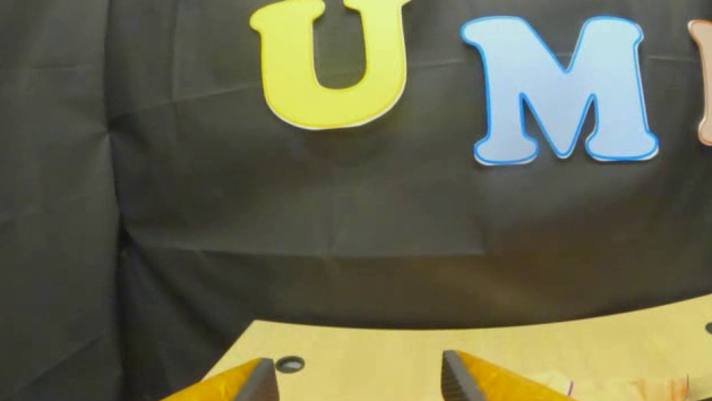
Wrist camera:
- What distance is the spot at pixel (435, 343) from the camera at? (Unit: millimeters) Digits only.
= 677
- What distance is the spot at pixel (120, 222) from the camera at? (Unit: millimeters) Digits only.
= 930
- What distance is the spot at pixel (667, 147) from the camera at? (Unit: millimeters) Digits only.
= 556
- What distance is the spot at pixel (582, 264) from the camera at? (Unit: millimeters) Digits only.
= 635
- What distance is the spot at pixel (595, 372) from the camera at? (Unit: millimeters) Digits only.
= 479
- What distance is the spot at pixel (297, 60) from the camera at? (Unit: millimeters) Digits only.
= 778
